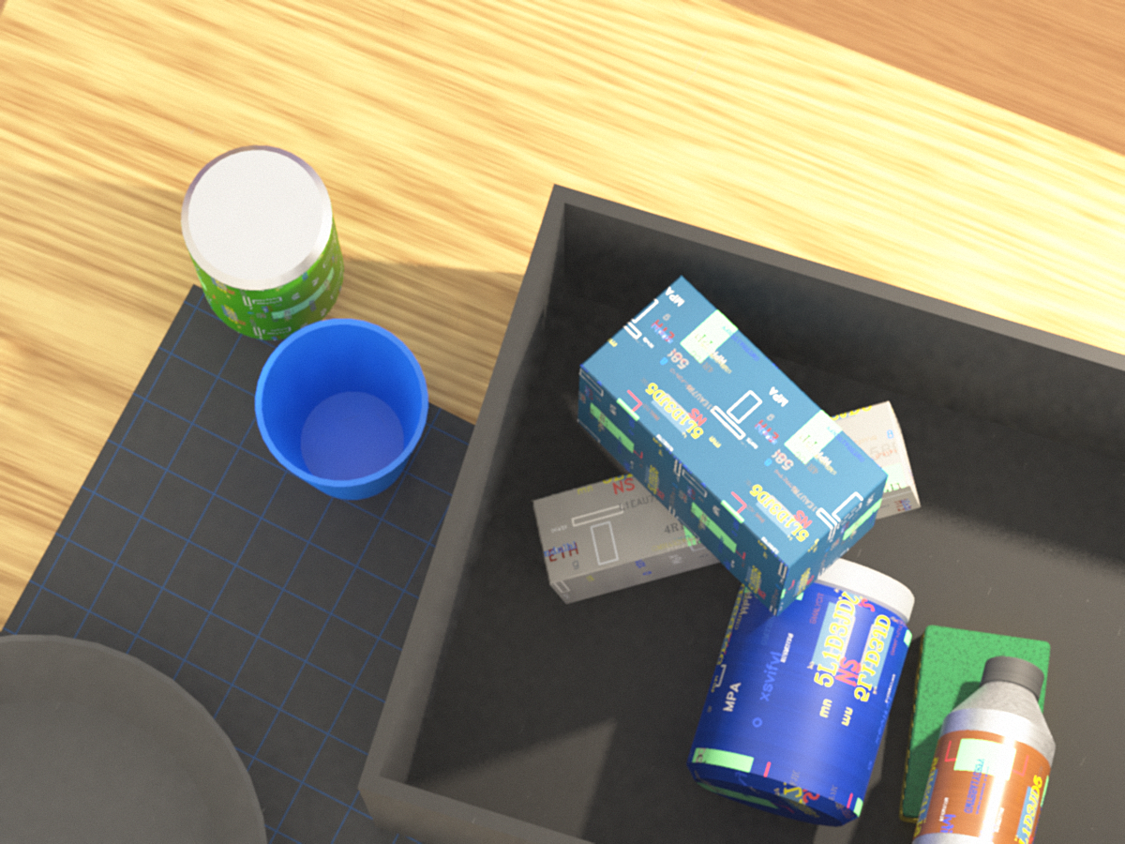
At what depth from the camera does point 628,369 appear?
165.8cm

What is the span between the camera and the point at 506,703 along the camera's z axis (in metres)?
1.779

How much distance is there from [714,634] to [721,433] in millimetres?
173

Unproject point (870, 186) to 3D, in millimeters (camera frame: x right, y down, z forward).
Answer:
(161, -124, 1843)

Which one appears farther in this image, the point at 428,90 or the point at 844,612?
the point at 428,90

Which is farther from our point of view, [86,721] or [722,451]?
[86,721]

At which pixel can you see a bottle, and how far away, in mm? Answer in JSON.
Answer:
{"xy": [990, 762], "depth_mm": 1687}

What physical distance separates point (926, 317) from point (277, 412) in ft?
1.084

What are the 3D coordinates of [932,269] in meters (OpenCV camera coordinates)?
(0.193, -0.079, 1.833)

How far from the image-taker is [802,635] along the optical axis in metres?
1.699

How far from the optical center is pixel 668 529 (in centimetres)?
172.2

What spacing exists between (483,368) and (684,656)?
183mm

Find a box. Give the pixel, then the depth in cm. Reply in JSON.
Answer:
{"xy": [729, 445], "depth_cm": 164.5}

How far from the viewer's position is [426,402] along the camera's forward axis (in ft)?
5.639

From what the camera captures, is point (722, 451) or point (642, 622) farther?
point (642, 622)

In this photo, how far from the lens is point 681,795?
5.803ft

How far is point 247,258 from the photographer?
5.640 ft

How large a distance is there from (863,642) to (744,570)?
0.071 meters

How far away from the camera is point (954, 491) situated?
1803mm
